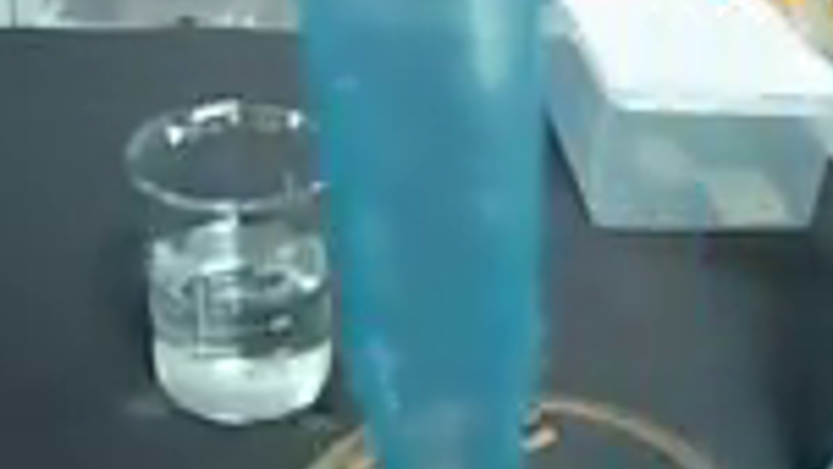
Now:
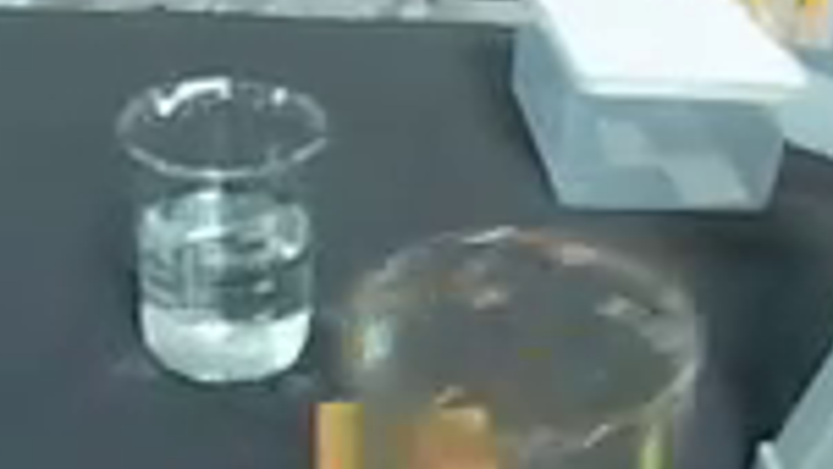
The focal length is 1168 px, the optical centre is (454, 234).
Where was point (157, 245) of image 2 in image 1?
[167, 279]
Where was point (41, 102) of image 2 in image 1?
[50, 125]
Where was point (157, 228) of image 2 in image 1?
[167, 262]
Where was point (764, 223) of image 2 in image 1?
[805, 240]
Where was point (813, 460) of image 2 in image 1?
out of view
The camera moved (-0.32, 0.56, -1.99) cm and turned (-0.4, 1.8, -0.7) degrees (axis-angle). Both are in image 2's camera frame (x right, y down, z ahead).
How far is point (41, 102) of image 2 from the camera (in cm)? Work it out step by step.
Match in image 1: (50, 125)
Lens distortion: too large to triangulate
Estimated depth ≈ 54.2 cm
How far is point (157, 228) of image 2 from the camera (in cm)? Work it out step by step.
Match in image 1: (167, 262)
Lens distortion: small
Without the rotation = (167, 262) rotated by (0.4, -1.8, 0.7) degrees = (128, 250)
Disparity in x = 128 - 157 = -29 px
Pixels from centre = 128 - 454 = -326 px
Depth = (focal length × move right - pixels from centre × move ahead) / disparity = (1168 × (-0.32) - (-326) × (-1.99)) / (-29) = (-373.76 - 648.74) / (-29) = -1022.5 / (-29) = 35.3 cm
